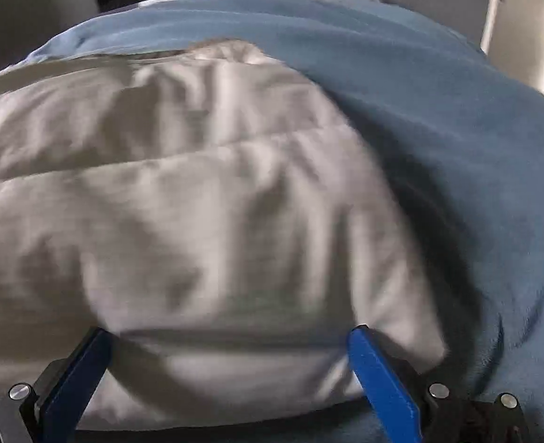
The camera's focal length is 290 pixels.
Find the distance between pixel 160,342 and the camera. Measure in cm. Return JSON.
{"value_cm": 9.5}
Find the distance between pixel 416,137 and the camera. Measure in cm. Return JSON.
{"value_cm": 21.7}
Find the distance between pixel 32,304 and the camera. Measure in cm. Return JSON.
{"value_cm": 8.1}
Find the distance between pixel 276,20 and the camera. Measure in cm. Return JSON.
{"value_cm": 35.3}
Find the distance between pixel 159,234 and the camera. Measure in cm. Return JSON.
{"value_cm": 10.3}
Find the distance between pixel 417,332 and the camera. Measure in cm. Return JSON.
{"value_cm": 10.5}
